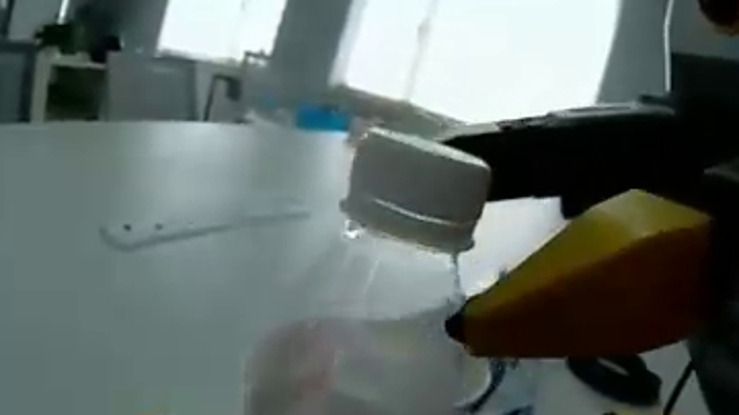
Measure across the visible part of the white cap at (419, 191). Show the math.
Real span ~ 3.0 cm
Opposite edges: (349, 171), (481, 210)
Span in pixels = sqrt((481 - 349)**2 + (210 - 171)**2) = 138 px
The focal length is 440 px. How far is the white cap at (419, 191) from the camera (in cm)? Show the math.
Distance = focal length * real span / span in pixels = 440 * 3.0 / 138 = 9.6 cm
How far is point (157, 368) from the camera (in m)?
0.239
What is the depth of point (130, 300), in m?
0.291
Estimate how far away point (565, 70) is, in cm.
220.7
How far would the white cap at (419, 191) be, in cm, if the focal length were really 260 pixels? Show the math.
Distance = focal length * real span / span in pixels = 260 * 3.0 / 138 = 5.7 cm
